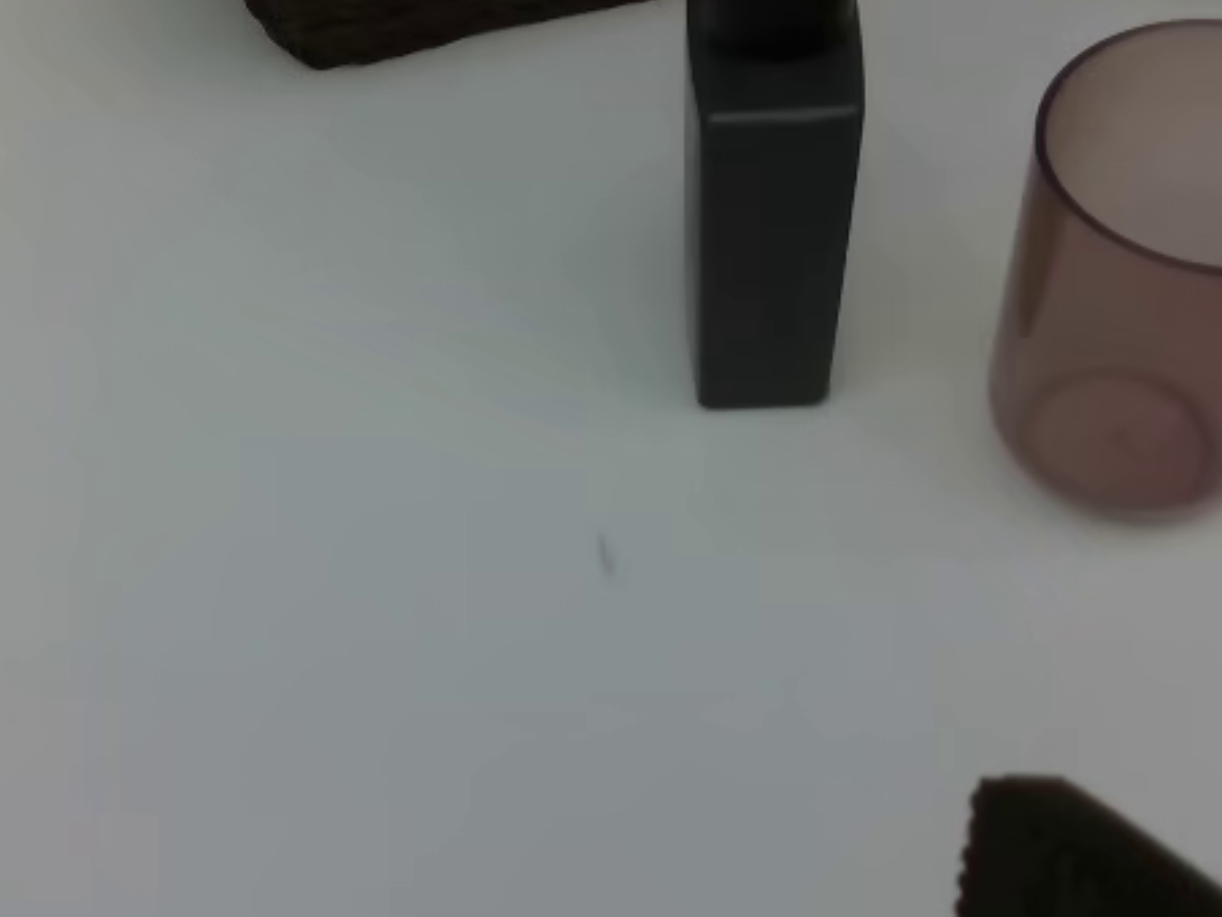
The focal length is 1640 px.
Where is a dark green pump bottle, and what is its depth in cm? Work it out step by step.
Location: (779, 182)
Edges: (693, 105), (863, 105)
Apparent size = 863 − 693 = 170 px
True size ≈ 3.4 cm
Distance = focal length × true size ÷ apparent size = 1640 × 3.4 ÷ 170 = 32.8 cm
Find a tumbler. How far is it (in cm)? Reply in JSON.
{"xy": [1142, 274], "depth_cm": 31.6}
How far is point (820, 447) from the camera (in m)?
0.42
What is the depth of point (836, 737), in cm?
37.2
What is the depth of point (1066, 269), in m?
0.33
